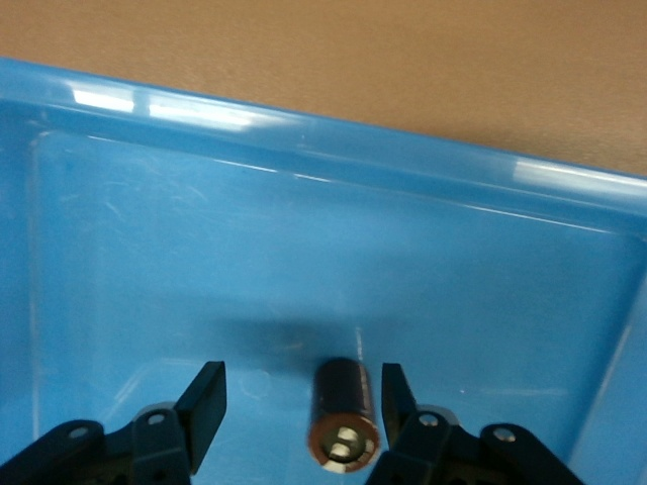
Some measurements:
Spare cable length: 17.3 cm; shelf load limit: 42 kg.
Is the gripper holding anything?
No, it looks open and empty

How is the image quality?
Slightly soft and grainy, with glare

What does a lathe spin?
The workpiece

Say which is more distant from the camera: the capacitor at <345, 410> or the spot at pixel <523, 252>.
the spot at pixel <523, 252>

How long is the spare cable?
The spare cable is 17.3 cm long.

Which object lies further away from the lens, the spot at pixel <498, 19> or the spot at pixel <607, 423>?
the spot at pixel <607, 423>

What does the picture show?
Two black gripper fingers reach into a blue plastic tray on a brown surface, with a small dark cylinder lying between them.

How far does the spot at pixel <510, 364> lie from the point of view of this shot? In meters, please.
around 0.195 meters

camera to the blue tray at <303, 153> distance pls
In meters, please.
around 0.141 meters

